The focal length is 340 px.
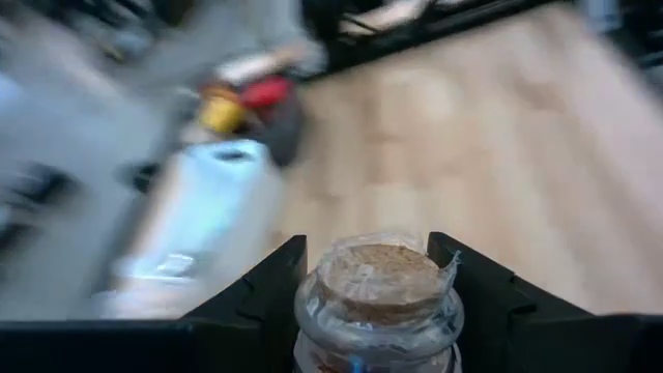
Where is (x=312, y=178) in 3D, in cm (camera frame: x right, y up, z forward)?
(-3.1, 1.6, 48.0)

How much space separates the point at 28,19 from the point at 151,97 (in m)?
2.270

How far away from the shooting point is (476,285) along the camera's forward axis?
7.2 centimetres

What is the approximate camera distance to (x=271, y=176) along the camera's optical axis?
1.493 feet

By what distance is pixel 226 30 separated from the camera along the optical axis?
342.1cm

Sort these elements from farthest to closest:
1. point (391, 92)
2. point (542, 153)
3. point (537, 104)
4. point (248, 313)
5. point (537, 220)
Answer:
point (391, 92)
point (537, 104)
point (542, 153)
point (537, 220)
point (248, 313)

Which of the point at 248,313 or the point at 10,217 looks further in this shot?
the point at 10,217

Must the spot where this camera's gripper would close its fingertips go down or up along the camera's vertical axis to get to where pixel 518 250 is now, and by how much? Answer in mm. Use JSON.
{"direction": "down", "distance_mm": 39}

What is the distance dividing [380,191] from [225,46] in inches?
128.83

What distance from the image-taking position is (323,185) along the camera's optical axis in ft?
1.520

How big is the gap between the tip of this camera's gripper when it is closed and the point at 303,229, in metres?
0.327

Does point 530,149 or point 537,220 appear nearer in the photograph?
point 537,220

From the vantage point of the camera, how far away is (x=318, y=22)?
55.5 centimetres

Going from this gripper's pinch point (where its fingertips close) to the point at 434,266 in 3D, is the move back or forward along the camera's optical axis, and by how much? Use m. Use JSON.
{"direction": "back", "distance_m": 0.034}

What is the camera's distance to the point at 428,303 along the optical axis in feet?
0.214

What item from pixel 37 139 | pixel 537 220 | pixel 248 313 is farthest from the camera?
pixel 37 139

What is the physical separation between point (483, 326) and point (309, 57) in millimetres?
656

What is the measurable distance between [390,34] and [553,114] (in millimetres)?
314

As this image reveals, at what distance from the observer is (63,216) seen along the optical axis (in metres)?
2.511

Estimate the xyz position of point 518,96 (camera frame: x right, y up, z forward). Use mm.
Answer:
(237, 119, 429)

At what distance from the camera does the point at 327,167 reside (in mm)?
482

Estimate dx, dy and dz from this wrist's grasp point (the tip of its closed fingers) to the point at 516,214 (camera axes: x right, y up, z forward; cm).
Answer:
(17.4, -0.7, 22.9)

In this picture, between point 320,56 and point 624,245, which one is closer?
point 624,245

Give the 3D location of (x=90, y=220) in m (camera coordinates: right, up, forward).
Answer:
(-1.725, -0.216, 2.354)

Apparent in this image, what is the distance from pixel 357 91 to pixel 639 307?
0.445 metres

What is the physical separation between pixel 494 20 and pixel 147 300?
0.632 m

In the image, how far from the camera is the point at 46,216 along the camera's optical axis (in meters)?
2.600
